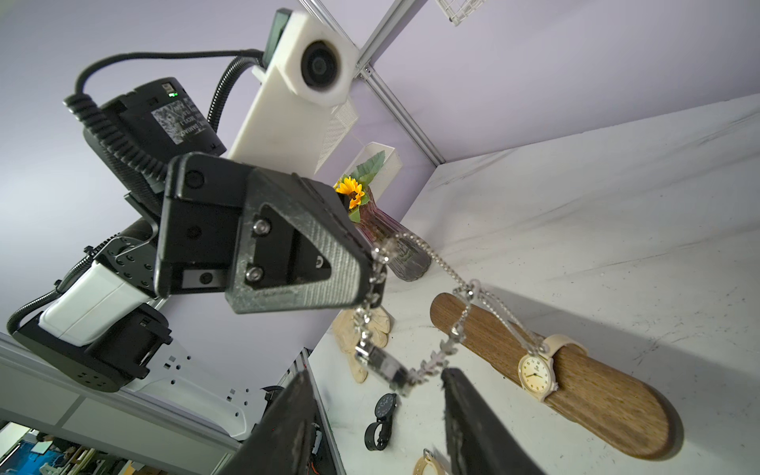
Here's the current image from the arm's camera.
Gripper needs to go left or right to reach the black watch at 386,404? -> right
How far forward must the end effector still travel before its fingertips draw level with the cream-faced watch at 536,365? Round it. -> approximately 11 centimetres
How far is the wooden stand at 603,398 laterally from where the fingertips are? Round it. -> right 17 centimetres
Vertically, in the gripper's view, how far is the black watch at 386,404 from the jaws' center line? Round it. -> down 35 centimetres
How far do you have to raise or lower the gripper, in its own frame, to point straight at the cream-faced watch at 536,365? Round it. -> down 12 centimetres
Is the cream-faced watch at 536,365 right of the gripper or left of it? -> right
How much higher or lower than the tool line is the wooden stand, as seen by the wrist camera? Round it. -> down 11 centimetres
